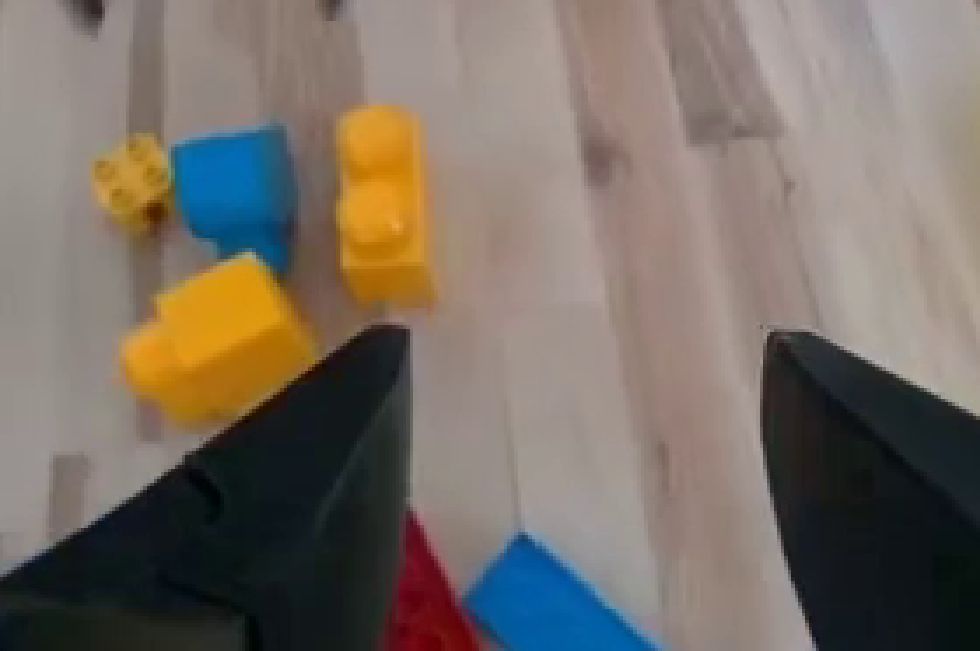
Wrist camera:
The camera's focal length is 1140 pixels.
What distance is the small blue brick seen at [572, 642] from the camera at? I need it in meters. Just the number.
0.376
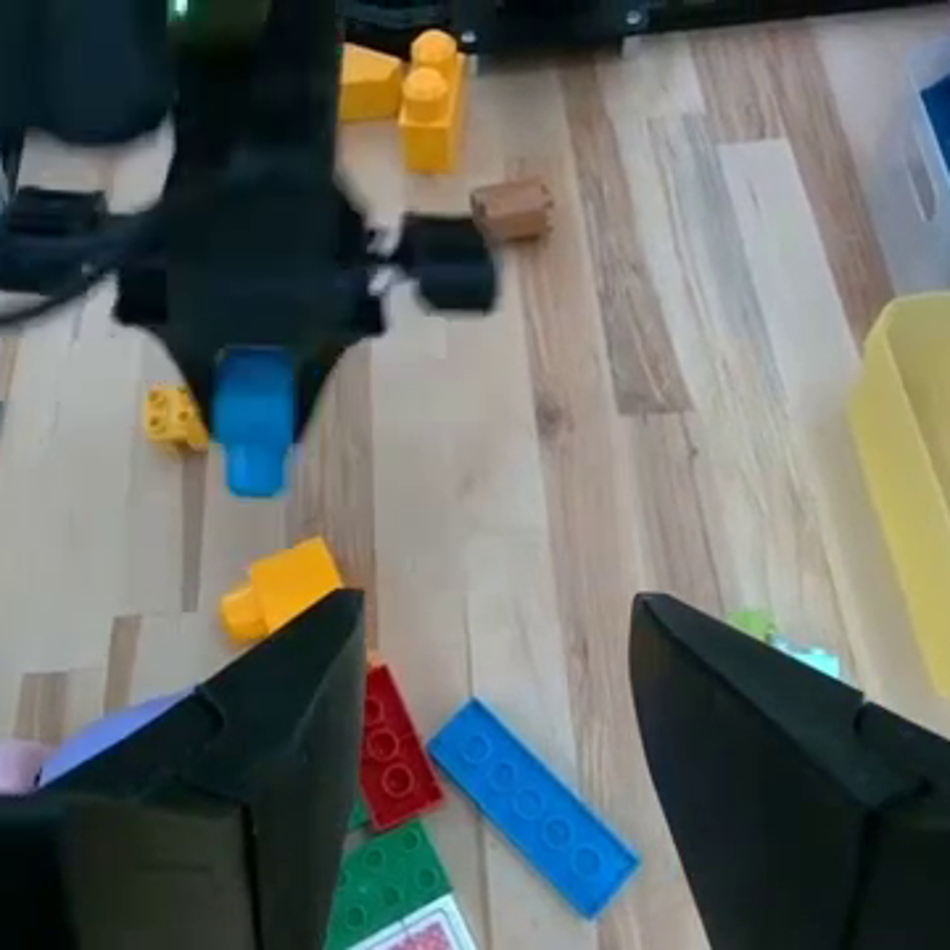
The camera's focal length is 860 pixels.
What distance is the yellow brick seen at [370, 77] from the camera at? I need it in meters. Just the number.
0.545
